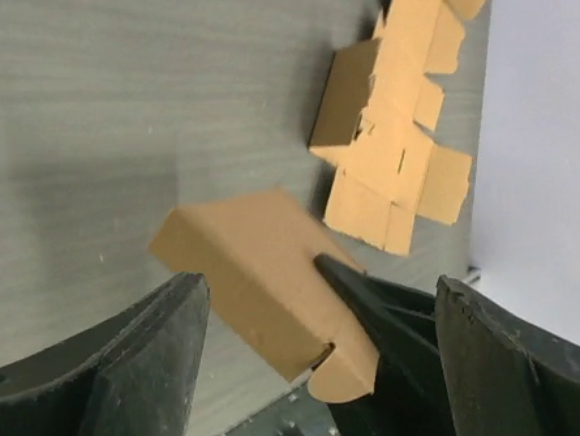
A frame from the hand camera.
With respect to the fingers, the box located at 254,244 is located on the left.
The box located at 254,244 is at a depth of 0.23 m.
